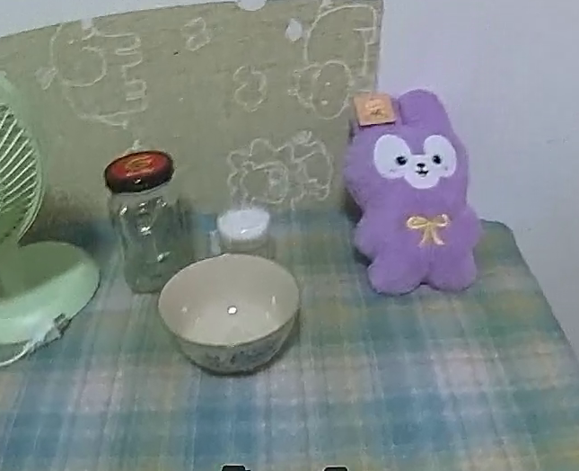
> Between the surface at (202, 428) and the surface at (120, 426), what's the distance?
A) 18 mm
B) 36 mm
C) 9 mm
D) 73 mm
D
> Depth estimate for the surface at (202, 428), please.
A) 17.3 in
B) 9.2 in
A
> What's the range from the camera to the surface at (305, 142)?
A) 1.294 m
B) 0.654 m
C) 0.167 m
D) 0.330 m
B
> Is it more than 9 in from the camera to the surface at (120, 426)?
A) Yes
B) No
A
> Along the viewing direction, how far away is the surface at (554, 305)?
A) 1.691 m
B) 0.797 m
B
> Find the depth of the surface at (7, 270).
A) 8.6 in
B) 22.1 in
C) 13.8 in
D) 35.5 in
B
